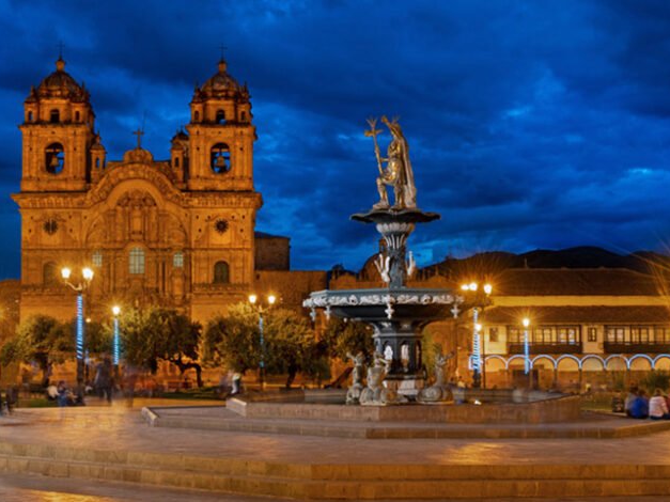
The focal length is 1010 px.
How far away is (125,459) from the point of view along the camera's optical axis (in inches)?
536

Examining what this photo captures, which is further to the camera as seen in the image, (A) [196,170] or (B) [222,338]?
(A) [196,170]

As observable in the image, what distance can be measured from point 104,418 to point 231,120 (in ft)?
156

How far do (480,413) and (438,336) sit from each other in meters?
49.1

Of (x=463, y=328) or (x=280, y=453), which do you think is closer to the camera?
(x=280, y=453)

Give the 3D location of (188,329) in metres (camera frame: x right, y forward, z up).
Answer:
(-8.04, 56.01, -4.32)

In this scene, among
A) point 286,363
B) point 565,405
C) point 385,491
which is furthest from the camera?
point 286,363

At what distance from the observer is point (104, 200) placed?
217ft

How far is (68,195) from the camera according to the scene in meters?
66.1

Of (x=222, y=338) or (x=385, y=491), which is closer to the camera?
(x=385, y=491)

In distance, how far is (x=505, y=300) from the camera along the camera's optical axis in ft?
212

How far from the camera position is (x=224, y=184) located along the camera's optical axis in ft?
218

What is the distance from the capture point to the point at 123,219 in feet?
216

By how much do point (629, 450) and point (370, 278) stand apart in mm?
53801

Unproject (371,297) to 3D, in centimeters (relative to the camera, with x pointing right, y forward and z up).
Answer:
(74, 2058, -95)

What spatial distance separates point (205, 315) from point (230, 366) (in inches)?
686

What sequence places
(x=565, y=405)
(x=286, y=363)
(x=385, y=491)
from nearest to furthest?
(x=385, y=491), (x=565, y=405), (x=286, y=363)

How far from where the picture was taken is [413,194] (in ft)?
74.1

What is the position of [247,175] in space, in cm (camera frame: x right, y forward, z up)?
(-572, 6643, 493)

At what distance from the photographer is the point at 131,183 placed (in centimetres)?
6597

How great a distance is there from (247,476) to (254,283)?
56129 mm

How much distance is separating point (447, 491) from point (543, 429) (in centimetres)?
440

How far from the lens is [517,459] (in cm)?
1263
